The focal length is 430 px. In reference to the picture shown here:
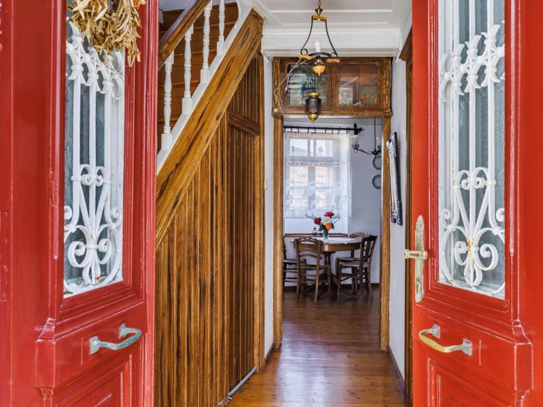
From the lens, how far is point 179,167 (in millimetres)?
2259

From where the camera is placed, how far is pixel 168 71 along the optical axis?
88.7 inches

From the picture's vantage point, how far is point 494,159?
3.71 ft

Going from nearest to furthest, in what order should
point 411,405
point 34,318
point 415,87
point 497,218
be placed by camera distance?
point 34,318 → point 497,218 → point 415,87 → point 411,405

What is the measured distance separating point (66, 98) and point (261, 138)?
247cm

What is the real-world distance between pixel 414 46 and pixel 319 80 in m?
2.53

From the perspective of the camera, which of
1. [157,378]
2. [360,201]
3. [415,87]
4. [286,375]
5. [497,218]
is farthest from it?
[360,201]

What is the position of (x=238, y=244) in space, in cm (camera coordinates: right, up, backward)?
(-24, -29, -307)

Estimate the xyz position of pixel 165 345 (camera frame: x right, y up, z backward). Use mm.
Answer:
(-542, -725, -2182)

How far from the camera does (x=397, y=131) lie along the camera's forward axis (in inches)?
138

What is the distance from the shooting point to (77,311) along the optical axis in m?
1.06

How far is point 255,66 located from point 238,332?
2.06 metres

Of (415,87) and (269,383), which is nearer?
(415,87)

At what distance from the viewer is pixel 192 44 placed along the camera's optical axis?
3398 mm

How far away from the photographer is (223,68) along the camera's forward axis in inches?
106

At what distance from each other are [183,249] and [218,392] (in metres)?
1.00

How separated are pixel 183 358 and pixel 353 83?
2.79 metres

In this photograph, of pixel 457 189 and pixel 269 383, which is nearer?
pixel 457 189

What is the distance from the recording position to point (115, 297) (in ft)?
3.96

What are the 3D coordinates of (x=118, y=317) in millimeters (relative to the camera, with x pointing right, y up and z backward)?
(-427, -319, -1194)

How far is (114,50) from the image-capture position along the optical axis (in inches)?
47.5

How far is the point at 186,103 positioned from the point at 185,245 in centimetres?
79
